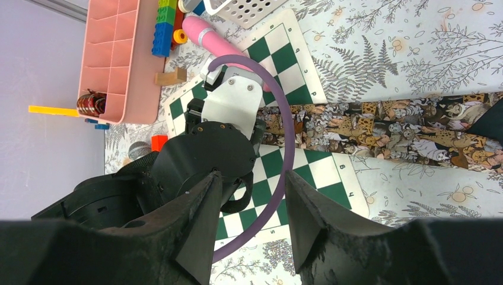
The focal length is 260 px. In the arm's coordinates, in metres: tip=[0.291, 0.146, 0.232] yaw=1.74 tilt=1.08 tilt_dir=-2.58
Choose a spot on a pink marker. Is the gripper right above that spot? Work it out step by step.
Pink marker: at (201, 34)
Spot straight below the gripper: (355, 169)
Gap right in the image ≈ -0.241 m
Gap up in the image ≈ 0.237 m
Image right, in the arm's axes = (cos(yaw), sin(yaw)) = (cos(1.74), sin(1.74)) = (-0.168, 0.986)
Image up, in the arm's axes = (-sin(yaw), cos(yaw)) = (-0.986, -0.168)
Move = gap right × image right + gap up × image up = -0.241 × (-0.168, 0.986) + 0.237 × (-0.986, -0.168) = (-0.193, -0.277) m
New position = tip + move = (0.291, 0.146) + (-0.193, -0.277) = (0.098, -0.131) m
Distance to move = √((-0.193)² + (-0.277)²) = 0.338 m
Lined up (within 0.02 m)? 0.338 ≥ 0.02, so no
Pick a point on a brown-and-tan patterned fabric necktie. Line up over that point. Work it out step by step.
Brown-and-tan patterned fabric necktie: at (400, 130)
Spot straight below the gripper: (355, 169)
Gap right in the image ≈ 0.056 m
Gap up in the image ≈ 0.046 m
Image right, in the arm's axes = (cos(yaw), sin(yaw)) = (cos(1.74), sin(1.74)) = (-0.168, 0.986)
Image up, in the arm's axes = (-sin(yaw), cos(yaw)) = (-0.986, -0.168)
Move = gap right × image right + gap up × image up = 0.056 × (-0.168, 0.986) + 0.046 × (-0.986, -0.168) = (-0.055, 0.047) m
New position = tip + move = (0.291, 0.146) + (-0.055, 0.047) = (0.236, 0.193) m
Distance to move = √((-0.055)² + 0.047²) = 0.072 m
Lined up already (within 0.02 m)? 0.072 ≥ 0.02, so no
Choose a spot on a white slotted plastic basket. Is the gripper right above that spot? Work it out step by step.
White slotted plastic basket: at (245, 12)
Spot straight below the gripper: (355, 169)
Gap right in the image ≈ -0.143 m
Gap up in the image ≈ 0.243 m
Image right, in the arm's axes = (cos(yaw), sin(yaw)) = (cos(1.74), sin(1.74)) = (-0.168, 0.986)
Image up, in the arm's axes = (-sin(yaw), cos(yaw)) = (-0.986, -0.168)
Move = gap right × image right + gap up × image up = -0.143 × (-0.168, 0.986) + 0.243 × (-0.986, -0.168) = (-0.216, -0.182) m
New position = tip + move = (0.291, 0.146) + (-0.216, -0.182) = (0.075, -0.036) m
Distance to move = √((-0.216)² + (-0.182)²) = 0.282 m
Lined up (within 0.02 m)? 0.282 ≥ 0.02, so no
